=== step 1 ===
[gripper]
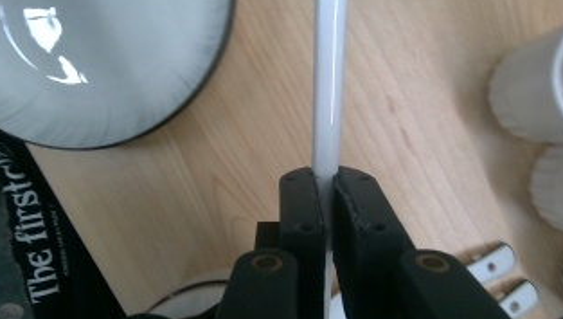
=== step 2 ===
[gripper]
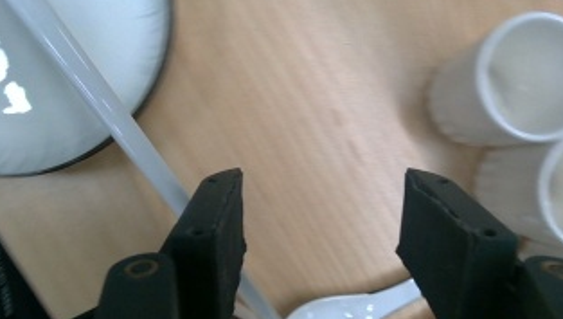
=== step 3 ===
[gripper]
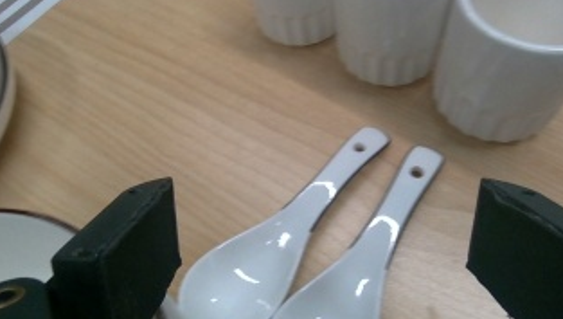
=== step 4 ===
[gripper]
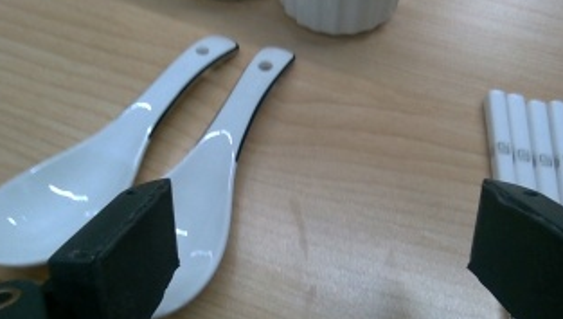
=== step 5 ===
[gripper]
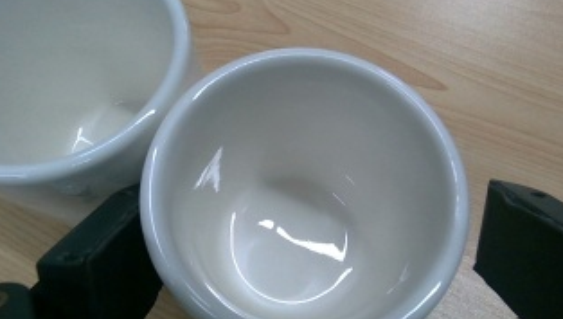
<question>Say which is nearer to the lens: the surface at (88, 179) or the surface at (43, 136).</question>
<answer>Measured from the camera, the closer of the surface at (88, 179) and the surface at (43, 136) is the surface at (88, 179).</answer>
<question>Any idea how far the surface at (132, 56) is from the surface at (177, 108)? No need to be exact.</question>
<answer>The actual distance between the surface at (132, 56) and the surface at (177, 108) is close to 51mm.</answer>
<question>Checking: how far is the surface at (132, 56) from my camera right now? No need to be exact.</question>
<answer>Seen from the camera, the surface at (132, 56) lies at a depth of 120mm.</answer>
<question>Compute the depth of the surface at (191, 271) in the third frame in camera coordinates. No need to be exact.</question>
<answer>The camera sees the surface at (191, 271) in the third frame at a depth of 174mm.</answer>
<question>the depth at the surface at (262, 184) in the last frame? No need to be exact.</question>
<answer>The z-distance from the camera to the surface at (262, 184) in the last frame is 106mm.</answer>
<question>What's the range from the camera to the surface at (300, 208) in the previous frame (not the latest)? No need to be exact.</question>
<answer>Relative to the camera, the surface at (300, 208) in the previous frame (not the latest) sits at a depth of 150mm.</answer>
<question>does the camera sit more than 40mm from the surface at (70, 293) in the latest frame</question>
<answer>yes</answer>
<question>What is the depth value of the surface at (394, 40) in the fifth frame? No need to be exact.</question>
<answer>The surface at (394, 40) in the fifth frame sits 175mm from the camera.</answer>
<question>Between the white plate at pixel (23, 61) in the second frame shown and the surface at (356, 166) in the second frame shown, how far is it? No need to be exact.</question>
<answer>The white plate at pixel (23, 61) in the second frame shown lies at a distance from the surface at (356, 166) in the second frame shown of about 211mm.</answer>
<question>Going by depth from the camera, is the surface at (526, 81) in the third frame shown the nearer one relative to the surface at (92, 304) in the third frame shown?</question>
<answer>no</answer>
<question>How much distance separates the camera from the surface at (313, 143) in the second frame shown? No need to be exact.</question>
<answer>The surface at (313, 143) in the second frame shown is at a depth of 251mm.</answer>
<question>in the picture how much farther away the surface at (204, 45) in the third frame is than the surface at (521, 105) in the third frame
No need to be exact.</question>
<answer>Along the viewing axis, the surface at (204, 45) in the third frame lies beyond the surface at (521, 105) in the third frame by 101mm.</answer>
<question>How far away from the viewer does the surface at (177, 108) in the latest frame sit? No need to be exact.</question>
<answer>The distance from the camera to the surface at (177, 108) in the latest frame comes out to 80mm.</answer>
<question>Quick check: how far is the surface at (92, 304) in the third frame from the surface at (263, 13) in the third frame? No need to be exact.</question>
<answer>As the crow flies, the surface at (92, 304) in the third frame to the surface at (263, 13) in the third frame is 205mm.</answer>
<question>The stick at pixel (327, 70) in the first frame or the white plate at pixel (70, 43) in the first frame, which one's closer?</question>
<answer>Comparing the white plate at pixel (70, 43) in the first frame and the stick at pixel (327, 70) in the first frame, the smaller distance from the camera belongs to the stick.</answer>
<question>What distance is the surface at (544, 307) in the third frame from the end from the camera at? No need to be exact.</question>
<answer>The distance between the lens and the surface at (544, 307) in the third frame from the end is 71mm.</answer>
